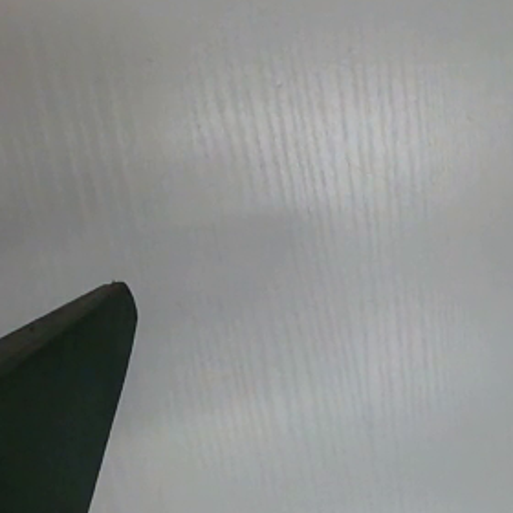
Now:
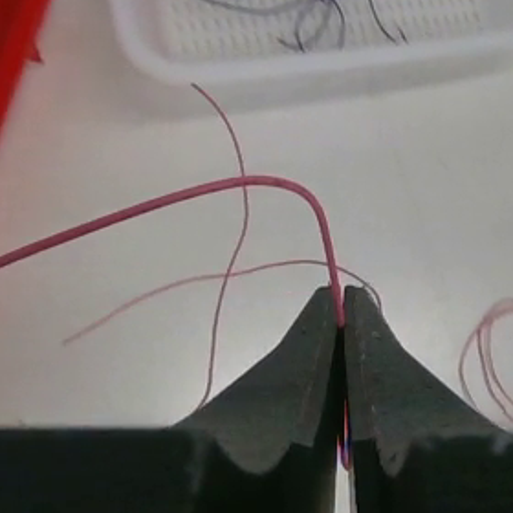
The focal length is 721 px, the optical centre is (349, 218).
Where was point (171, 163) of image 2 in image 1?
out of view
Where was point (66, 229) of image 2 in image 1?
out of view
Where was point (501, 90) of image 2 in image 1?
out of view
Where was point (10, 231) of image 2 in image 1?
out of view
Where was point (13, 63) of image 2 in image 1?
out of view
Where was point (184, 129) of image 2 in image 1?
out of view
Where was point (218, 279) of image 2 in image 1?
out of view
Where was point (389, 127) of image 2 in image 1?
out of view
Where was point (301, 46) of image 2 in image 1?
out of view
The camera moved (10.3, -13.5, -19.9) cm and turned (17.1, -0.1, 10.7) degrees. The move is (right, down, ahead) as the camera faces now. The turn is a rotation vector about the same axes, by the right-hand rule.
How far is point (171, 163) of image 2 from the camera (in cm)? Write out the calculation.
Same point in image 1: out of view, so can't triangulate
Depth by eye ≈ 51.1 cm
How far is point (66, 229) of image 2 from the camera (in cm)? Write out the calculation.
Same point in image 1: out of view, so can't triangulate
Depth by eye ≈ 48.0 cm
